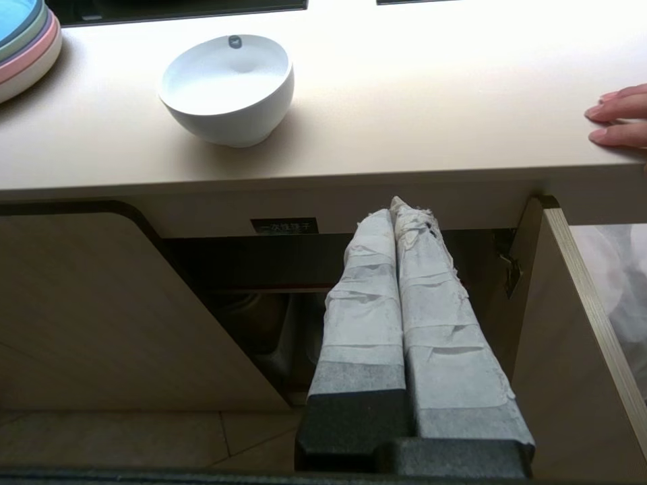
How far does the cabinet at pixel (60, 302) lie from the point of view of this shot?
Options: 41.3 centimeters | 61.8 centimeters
61.8 centimeters
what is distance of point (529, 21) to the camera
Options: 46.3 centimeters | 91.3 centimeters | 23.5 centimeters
46.3 centimeters
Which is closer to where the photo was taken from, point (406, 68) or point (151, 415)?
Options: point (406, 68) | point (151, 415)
point (406, 68)
